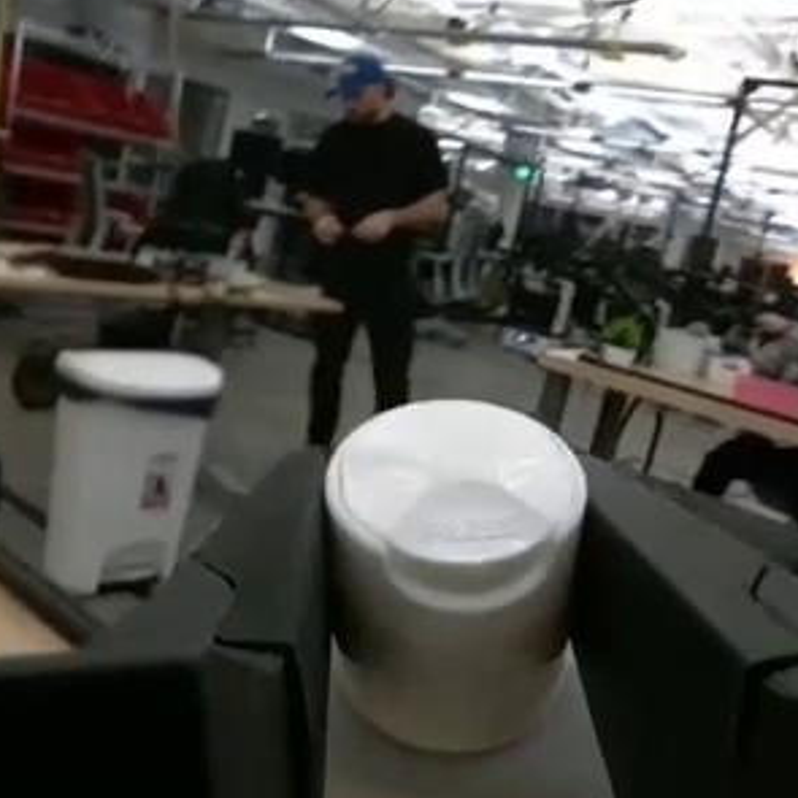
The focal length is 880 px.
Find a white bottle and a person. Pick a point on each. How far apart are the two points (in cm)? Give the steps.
White bottle: at (453, 564), depth ≈ 8.5 cm
Person: at (374, 220), depth ≈ 314.0 cm
Offset in the image plane ≈ 45.2 cm
Depth offset = 314.0 − 8.5 = 305.5 cm
Total distance = √(offset in the image plane² + depth offset²) = √(45.2² + 305.5²) = 308.8 cm
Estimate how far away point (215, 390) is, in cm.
241.0
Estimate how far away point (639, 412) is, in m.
3.38
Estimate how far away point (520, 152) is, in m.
5.62
